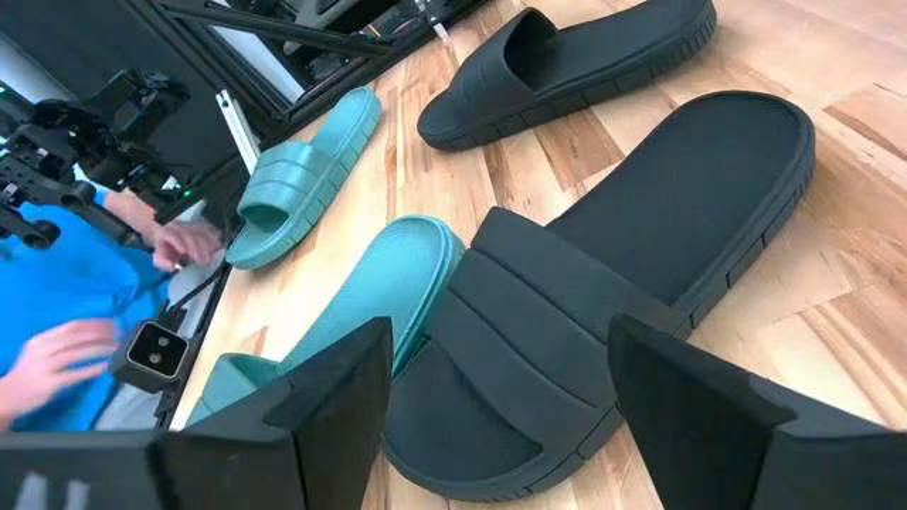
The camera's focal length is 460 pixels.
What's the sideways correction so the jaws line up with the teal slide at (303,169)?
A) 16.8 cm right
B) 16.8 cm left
B
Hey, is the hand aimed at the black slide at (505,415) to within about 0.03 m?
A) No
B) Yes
A
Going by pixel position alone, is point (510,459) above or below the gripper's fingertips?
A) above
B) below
B
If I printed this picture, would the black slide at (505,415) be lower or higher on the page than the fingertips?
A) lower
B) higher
A
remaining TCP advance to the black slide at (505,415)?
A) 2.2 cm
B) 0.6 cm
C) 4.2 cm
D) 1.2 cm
C
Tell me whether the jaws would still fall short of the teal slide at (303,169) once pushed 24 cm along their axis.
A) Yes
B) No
A
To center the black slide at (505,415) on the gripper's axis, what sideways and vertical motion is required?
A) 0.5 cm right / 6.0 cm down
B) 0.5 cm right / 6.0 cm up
A
